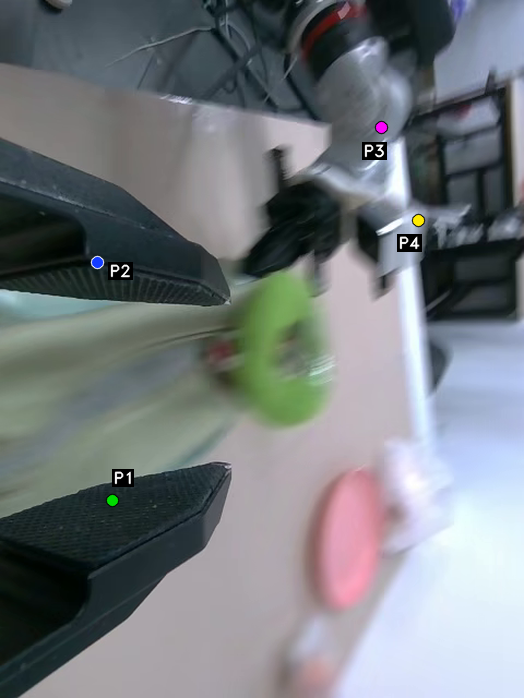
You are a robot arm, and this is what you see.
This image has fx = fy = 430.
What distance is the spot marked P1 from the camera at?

3.1 inches.

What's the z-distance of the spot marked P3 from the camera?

12.7 inches.

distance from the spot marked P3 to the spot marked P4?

3.4 inches.

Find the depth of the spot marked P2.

2.3 inches.

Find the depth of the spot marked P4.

11.6 inches.

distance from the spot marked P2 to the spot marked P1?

1.8 inches.

